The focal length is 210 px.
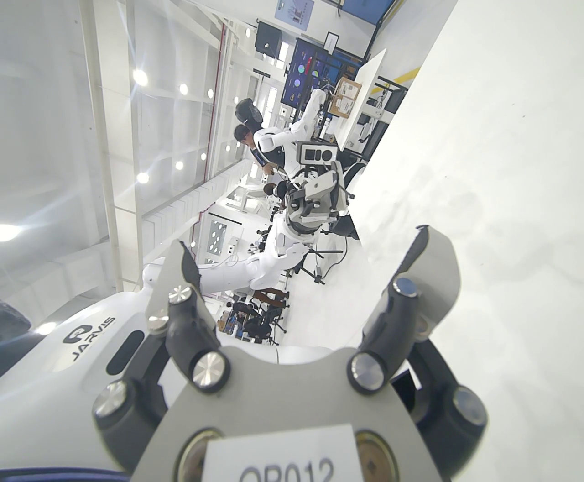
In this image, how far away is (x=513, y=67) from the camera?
235 millimetres

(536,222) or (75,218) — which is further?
(75,218)

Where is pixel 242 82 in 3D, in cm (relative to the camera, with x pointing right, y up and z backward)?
(-148.6, 328.7, -466.3)

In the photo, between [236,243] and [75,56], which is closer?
[75,56]

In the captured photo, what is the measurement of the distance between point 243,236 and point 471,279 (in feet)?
16.986

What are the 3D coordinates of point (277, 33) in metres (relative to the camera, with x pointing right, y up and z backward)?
(-0.459, 3.048, -3.223)

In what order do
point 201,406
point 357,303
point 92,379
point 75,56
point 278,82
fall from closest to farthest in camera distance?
point 201,406 < point 92,379 < point 357,303 < point 75,56 < point 278,82

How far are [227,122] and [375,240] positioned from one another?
5635 mm

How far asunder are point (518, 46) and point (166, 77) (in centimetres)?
441.5

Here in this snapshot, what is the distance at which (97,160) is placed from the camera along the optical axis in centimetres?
281.1

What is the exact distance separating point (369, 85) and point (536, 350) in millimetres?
1597

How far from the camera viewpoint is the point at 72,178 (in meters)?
2.599

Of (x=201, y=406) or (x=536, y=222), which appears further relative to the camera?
(x=536, y=222)

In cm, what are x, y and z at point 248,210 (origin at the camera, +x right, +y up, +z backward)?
(-146.1, 39.2, -510.5)

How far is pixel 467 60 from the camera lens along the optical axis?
31.9 cm

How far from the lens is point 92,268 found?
10.578 feet

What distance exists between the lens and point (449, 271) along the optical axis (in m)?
0.084

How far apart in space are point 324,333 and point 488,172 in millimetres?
2250

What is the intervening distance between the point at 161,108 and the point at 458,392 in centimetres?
453.6

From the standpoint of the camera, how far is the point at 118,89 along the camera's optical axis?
2.440 meters

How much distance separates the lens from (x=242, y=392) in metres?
0.060

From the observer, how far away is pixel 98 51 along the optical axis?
2.239 m

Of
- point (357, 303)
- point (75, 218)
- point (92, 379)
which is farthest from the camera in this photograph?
point (75, 218)
